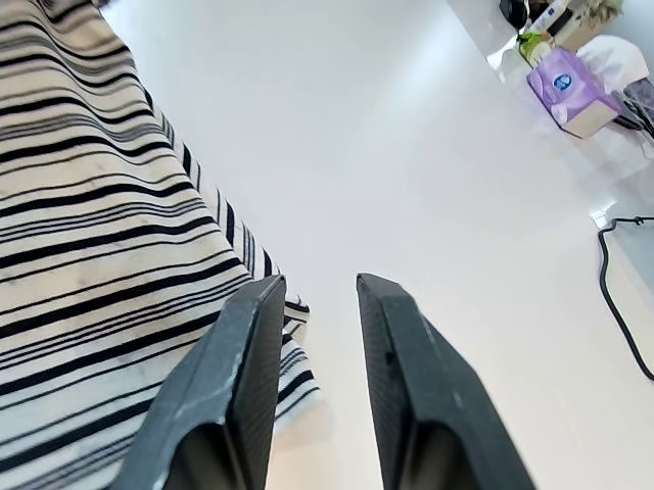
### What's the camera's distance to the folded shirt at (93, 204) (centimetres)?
13.7 cm

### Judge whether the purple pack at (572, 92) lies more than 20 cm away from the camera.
Yes

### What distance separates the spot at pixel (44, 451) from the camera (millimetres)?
98 mm

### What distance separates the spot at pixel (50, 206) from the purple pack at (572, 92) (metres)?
0.672 m

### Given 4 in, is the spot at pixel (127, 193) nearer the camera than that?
No

